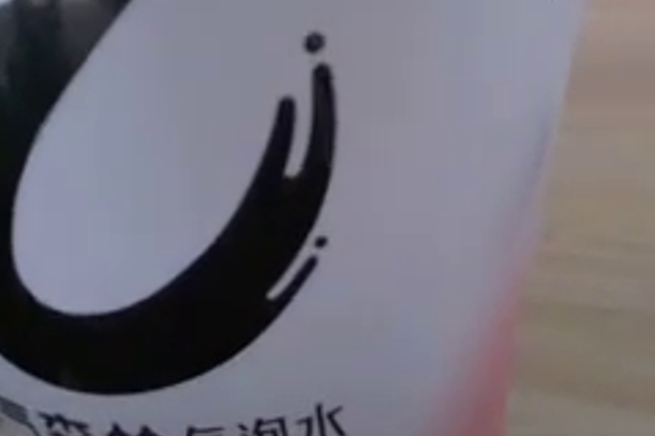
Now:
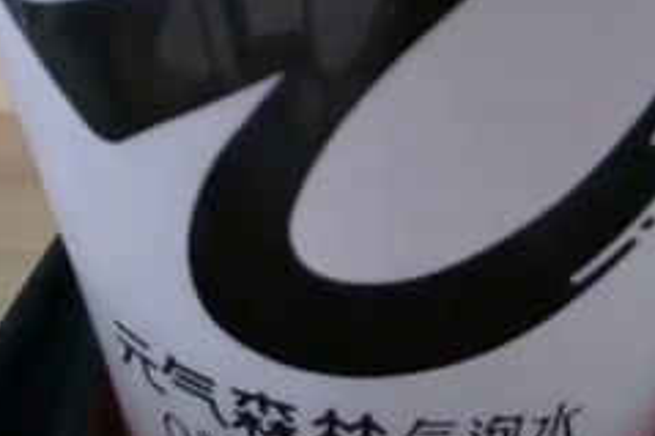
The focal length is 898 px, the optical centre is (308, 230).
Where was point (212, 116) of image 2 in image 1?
moved
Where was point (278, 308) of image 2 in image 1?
on the gripper
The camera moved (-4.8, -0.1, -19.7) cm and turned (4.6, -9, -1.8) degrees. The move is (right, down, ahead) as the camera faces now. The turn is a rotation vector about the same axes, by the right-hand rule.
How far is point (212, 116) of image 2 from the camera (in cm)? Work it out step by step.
Match in image 1: it moved, so can't triangulate
Depth ≈ 5.6 cm
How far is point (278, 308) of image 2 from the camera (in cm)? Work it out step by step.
Match in image 1: it moves with the camera, so can't triangulate
Depth ≈ 6.4 cm
